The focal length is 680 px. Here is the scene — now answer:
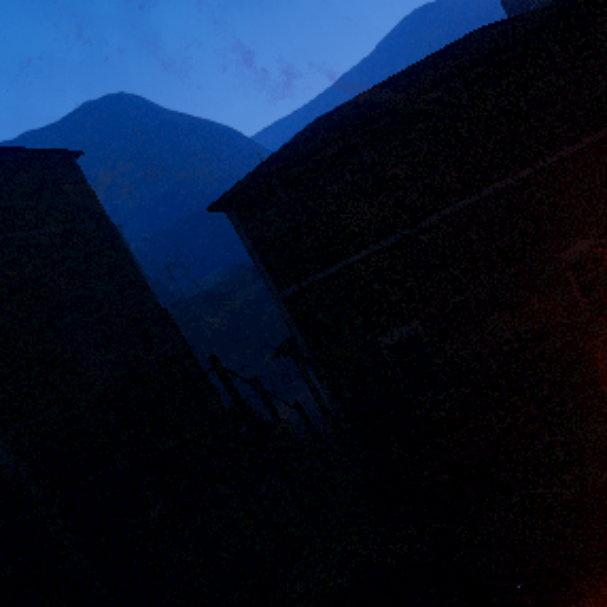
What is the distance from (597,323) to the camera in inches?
495

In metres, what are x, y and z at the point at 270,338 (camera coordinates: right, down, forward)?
(-1.48, 2.15, 39.19)

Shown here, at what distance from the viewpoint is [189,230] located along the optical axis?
73570 millimetres

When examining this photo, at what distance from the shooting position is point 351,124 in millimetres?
13399

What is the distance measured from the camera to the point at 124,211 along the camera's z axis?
277ft

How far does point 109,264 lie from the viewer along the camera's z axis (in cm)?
2073

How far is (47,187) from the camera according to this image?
65.7 feet

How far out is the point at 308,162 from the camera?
1367 cm

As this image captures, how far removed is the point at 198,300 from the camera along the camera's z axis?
46.0 m

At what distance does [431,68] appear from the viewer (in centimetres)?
1351
